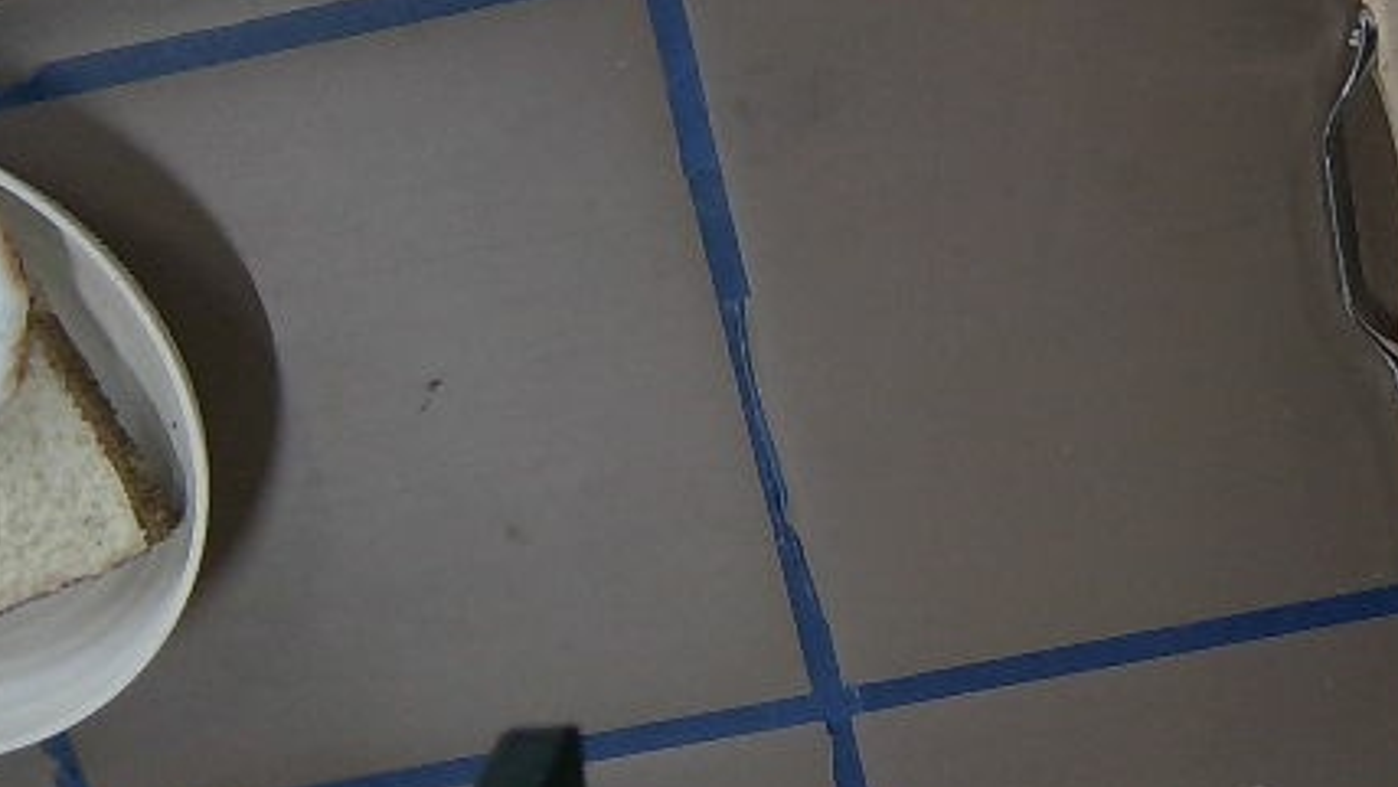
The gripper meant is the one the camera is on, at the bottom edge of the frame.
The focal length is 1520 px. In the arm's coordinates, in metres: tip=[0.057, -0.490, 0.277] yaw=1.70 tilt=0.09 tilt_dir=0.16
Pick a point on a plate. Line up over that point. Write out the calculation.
Plate: pixel (21, 677)
Spot straight below the gripper: (964, 206)
Error right in the image ≈ -0.291 m
Error up in the image ≈ -0.140 m
Image right, in the arm's axes = (cos(yaw), sin(yaw)) = (cos(1.70), sin(1.70)) = (-0.129, 0.992)
Image up, in the arm's axes = (-sin(yaw), cos(yaw)) = (-0.992, -0.129)
Move = error right * image right + error up * image up = -0.291 * (-0.129, 0.992) + (-0.140) * (-0.992, -0.129) = (0.176, -0.271) m
Target = tip + move = (0.057, -0.490) + (0.176, -0.271) = (0.233, -0.761) m
Distance to move = sqrt(0.176^2 + (-0.271)^2) = 0.323 m
Already lined up (within 0.02 m)? 0.323 >= 0.02, so no
